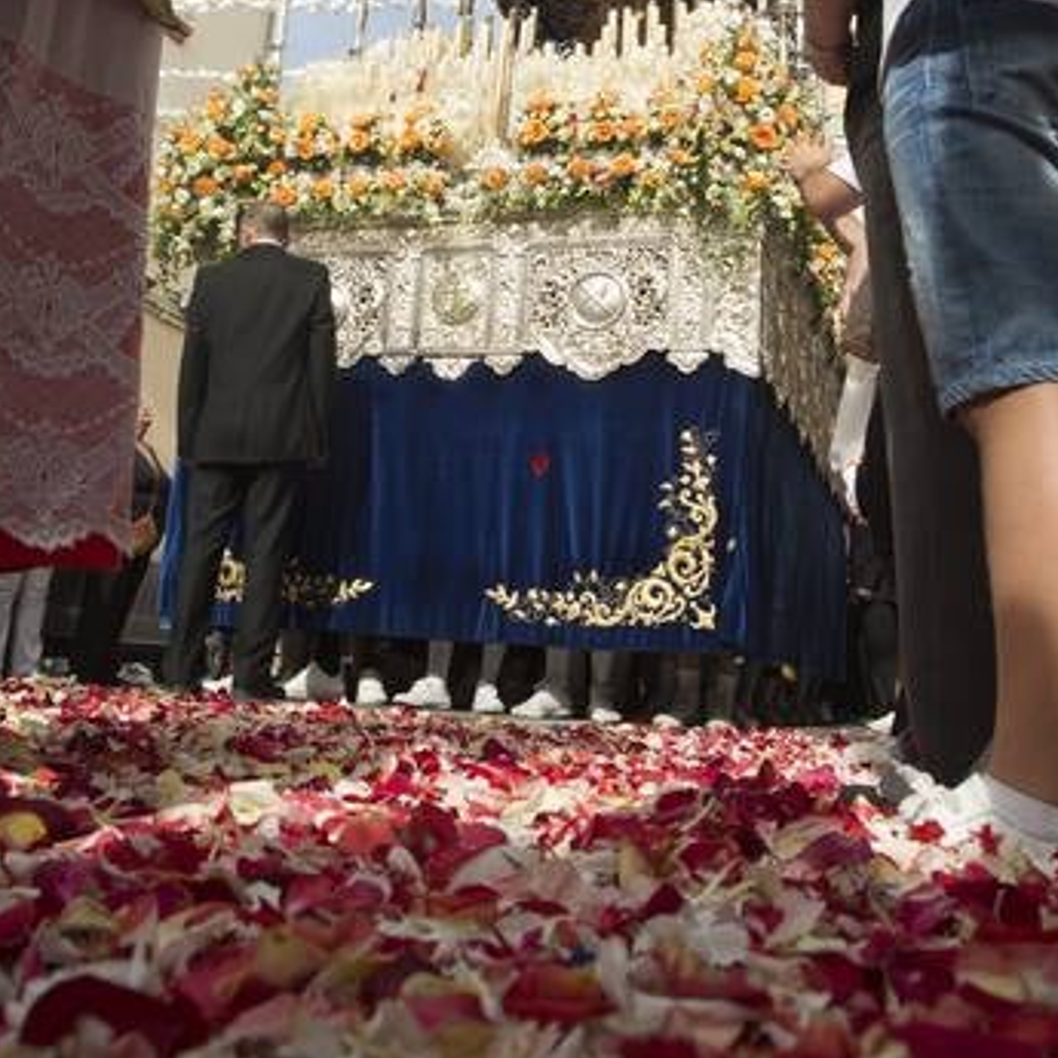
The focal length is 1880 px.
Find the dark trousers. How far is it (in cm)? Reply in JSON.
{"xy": [924, 489], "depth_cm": 214.7}
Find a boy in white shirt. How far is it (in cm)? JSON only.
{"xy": [1035, 127], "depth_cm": 180.2}
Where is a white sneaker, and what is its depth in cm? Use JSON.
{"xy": [985, 820], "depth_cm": 168.2}
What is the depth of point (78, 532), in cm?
208.1
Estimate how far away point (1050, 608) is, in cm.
163.9
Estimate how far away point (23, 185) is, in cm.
206.4
